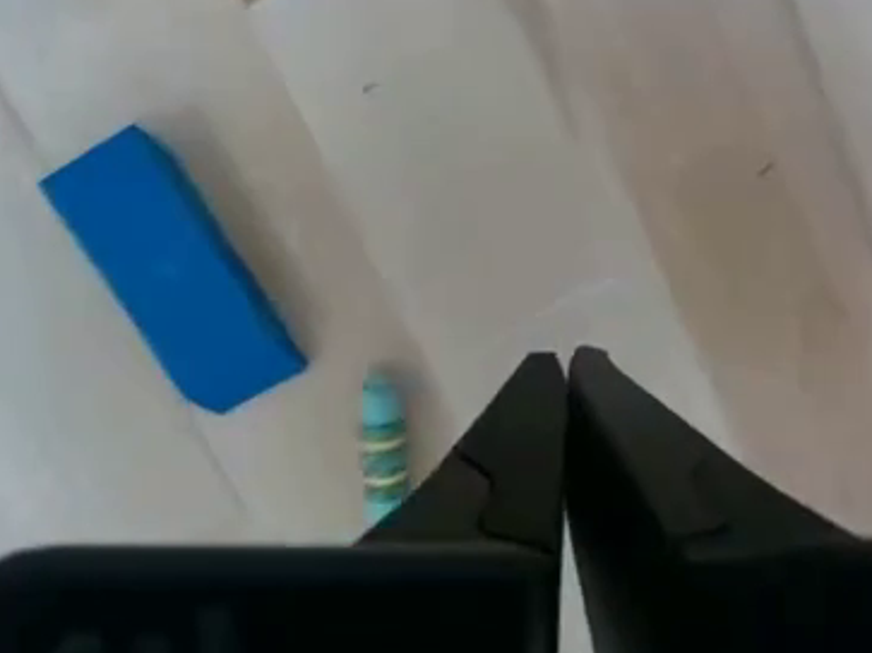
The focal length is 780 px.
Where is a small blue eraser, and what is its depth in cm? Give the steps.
Pixel: (123, 193)
Edges: (91, 149), (259, 395)
Size in pixels = √((259 - 91)² + (395 - 149)²) = 298 px
Actual size ≈ 4.9 cm
Depth = focal length · actual size / size in pixels = 780 · 4.9 / 298 = 12.8 cm
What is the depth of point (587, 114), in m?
0.126
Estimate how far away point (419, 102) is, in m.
0.127
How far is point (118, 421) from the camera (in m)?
0.141
